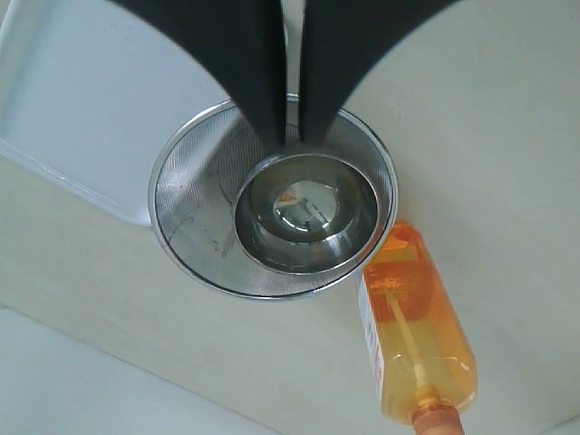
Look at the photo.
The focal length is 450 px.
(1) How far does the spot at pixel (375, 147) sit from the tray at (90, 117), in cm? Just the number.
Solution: 26.1
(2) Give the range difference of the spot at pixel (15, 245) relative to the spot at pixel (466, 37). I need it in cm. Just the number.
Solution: 12.1
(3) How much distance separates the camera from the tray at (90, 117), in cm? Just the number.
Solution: 41.3
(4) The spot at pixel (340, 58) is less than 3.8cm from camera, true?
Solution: no
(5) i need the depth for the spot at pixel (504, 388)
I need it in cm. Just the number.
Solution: 69.2
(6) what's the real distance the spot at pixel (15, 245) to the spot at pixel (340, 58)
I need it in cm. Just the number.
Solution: 53.1
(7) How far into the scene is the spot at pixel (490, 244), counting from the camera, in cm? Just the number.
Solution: 51.8
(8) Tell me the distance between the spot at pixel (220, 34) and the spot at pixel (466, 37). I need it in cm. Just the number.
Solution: 37.6
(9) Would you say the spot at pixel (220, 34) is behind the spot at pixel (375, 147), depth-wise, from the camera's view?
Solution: no
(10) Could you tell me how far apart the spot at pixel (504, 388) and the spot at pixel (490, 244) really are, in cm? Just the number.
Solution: 30.2
